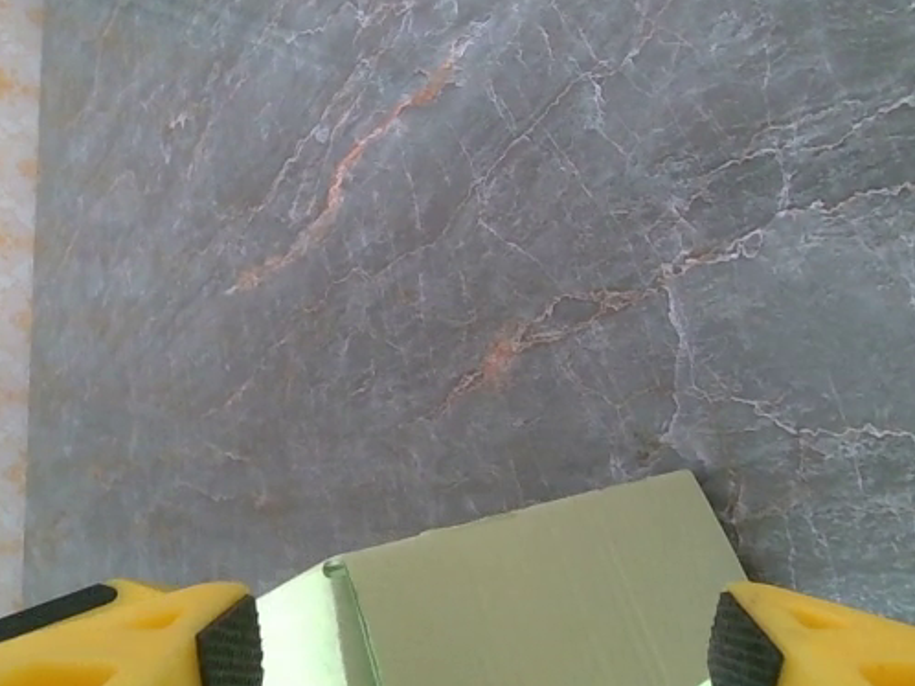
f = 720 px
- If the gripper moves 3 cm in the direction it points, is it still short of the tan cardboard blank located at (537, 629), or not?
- no
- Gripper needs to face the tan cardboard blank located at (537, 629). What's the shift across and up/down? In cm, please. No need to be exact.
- 1 cm to the right, 2 cm down
